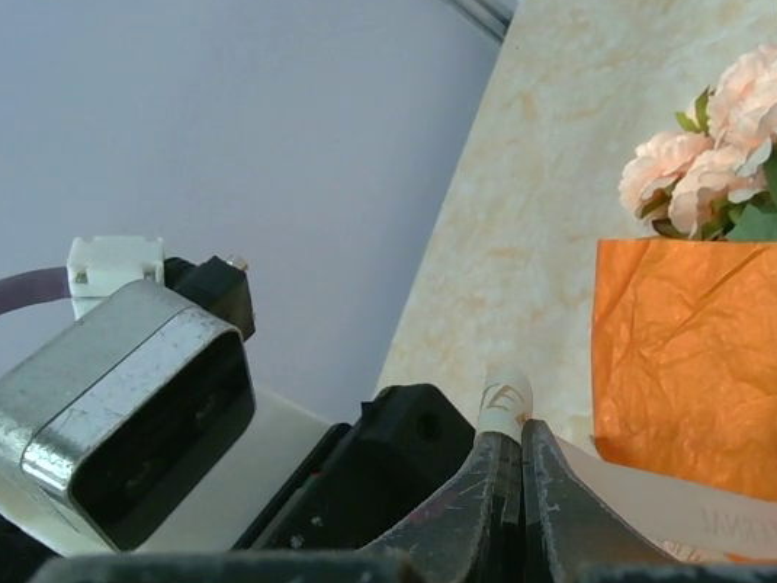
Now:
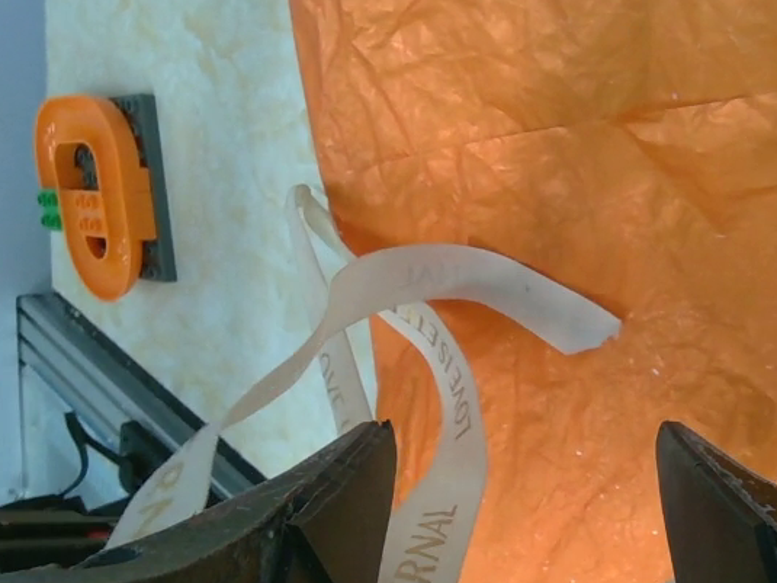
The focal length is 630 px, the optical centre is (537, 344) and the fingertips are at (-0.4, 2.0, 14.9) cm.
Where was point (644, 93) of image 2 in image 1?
out of view
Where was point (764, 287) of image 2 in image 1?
out of view
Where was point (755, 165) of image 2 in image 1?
out of view
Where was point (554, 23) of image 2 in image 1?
out of view
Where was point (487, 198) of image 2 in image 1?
[735, 448]
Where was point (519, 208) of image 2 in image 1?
[763, 454]
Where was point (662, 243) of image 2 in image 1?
out of view
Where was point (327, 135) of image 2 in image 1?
[606, 413]
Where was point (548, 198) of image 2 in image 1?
out of view
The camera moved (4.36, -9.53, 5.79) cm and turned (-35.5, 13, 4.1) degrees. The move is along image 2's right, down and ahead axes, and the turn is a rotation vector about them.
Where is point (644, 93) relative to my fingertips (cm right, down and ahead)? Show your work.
Same point in image 1: out of view, so can't triangulate
Estimated depth ~ 19.5 cm
Right of the camera = (x - centre x) * depth / focal length = (644 - 537) * 19.5 / 630 = 3.3 cm
Down from the camera = (y - centre y) * depth / focal length = (93 - 344) * 19.5 / 630 = -7.8 cm
From the fingertips = (right, down, depth) - fingertips = (3.3, -7.8, 19.5) - (-0.4, 2.0, 14.9) = (3.7, -9.8, 4.6) cm
If I closed now, would that point be between the fingertips? no
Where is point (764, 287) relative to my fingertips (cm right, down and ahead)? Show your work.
Same point in image 1: out of view, so can't triangulate
Estimated depth ~ 20.4 cm
Right of the camera = (x - centre x) * depth / focal length = (764 - 537) * 20.4 / 630 = 7.4 cm
Down from the camera = (y - centre y) * depth / focal length = (287 - 344) * 20.4 / 630 = -1.8 cm
From the fingertips = (right, down, depth) - fingertips = (7.4, -1.8, 20.4) - (-0.4, 2.0, 14.9) = (7.8, -3.8, 5.5) cm
If I closed now, would that point be between the fingertips? no
